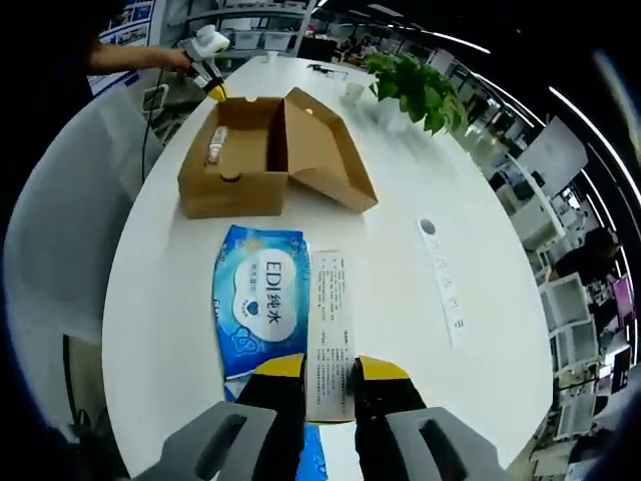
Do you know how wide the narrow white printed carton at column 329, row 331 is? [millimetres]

I'd say 26mm.

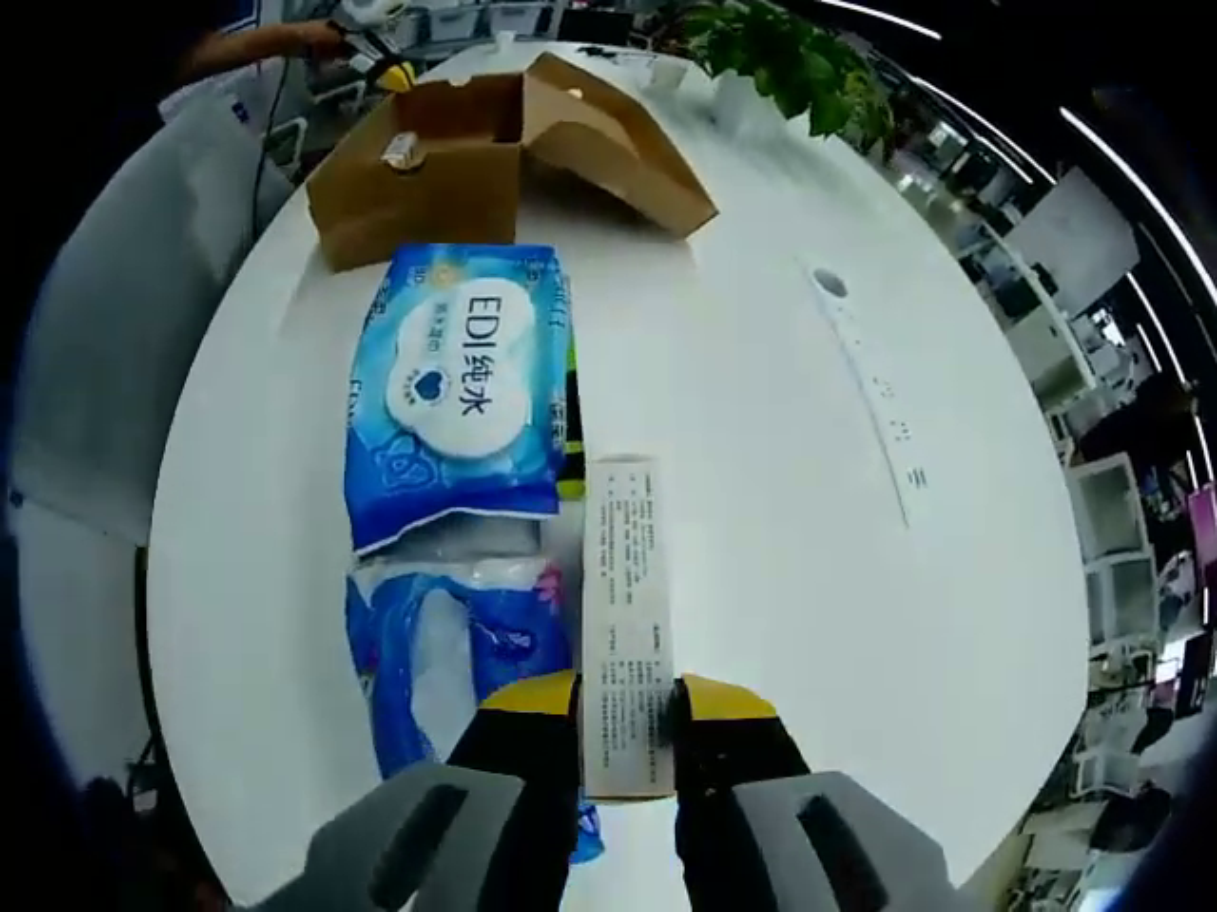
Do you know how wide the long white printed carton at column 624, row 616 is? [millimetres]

I'd say 27mm.

